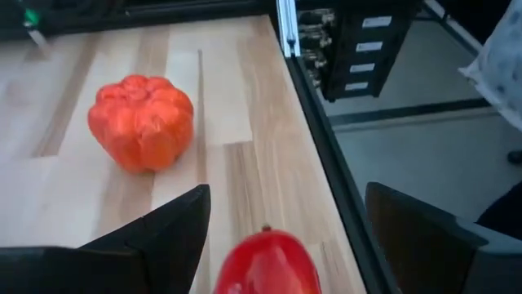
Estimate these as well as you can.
How much left-right adjustment before the fingers are lined up with the bumpy orange toy fruit at pixel (142, 110) (m)?
Left 0.099m.
vertical gripper-frame offset to the bumpy orange toy fruit at pixel (142, 110) (m)?
Up 0.017m.
